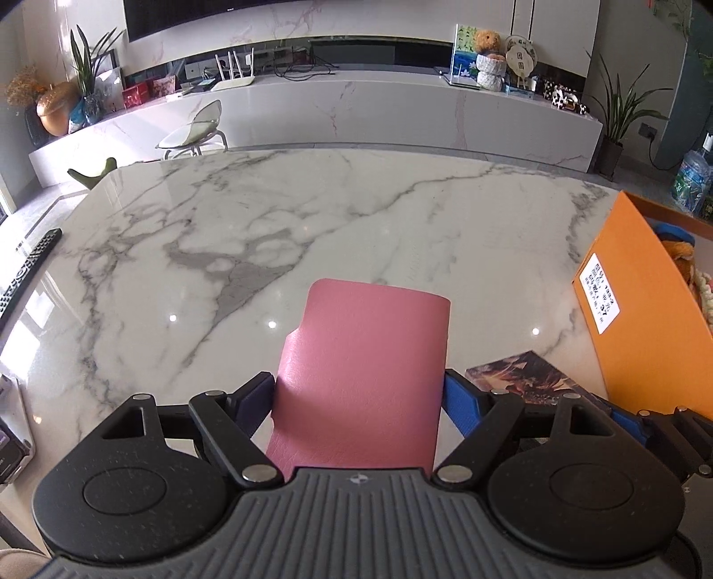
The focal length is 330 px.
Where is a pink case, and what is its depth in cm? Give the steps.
Position in the image: (366, 365)
Endpoints: (277, 374), (442, 395)
Size in the image = sqrt((442 - 277)**2 + (395 - 374)**2) = 166 px
True size ~ 6.8 cm
Distance from the camera = focal length * true size / size in the image = 330 * 6.8 / 166 = 13.5 cm
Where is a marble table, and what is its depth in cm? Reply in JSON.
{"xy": [312, 232], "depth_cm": 33.7}
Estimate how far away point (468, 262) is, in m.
0.309
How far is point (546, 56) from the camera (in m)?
1.144
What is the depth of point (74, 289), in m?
0.286
